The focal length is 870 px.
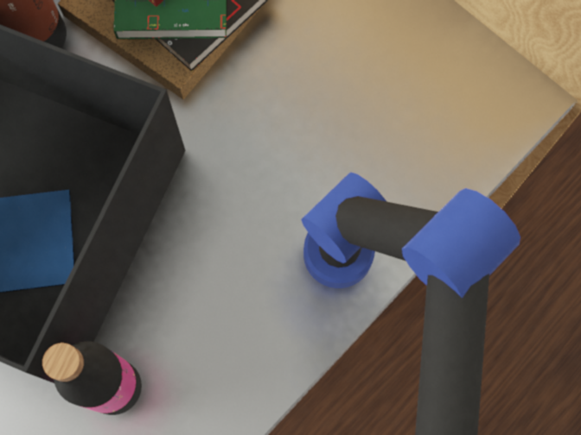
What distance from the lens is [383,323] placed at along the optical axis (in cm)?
172.2

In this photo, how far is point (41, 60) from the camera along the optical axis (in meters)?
0.92

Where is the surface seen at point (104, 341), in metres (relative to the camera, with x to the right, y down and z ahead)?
(-0.205, 0.137, 0.959)

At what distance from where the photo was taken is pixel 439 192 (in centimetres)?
100.8

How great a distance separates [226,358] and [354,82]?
363 millimetres

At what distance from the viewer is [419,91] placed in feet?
3.43

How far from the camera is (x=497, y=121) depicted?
3.392 ft

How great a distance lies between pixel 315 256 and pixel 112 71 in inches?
11.43

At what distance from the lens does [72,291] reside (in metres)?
0.82

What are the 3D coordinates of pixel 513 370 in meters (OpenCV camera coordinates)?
(0.435, 0.300, 1.696)

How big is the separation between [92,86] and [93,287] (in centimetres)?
21.6

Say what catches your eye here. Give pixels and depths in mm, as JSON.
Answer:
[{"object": "tile", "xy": [22, 242], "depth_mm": 982}, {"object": "bottle", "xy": [92, 377], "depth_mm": 775}]

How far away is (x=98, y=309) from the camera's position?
3.047 ft

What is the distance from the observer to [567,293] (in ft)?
5.71

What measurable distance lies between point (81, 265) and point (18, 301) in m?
0.19
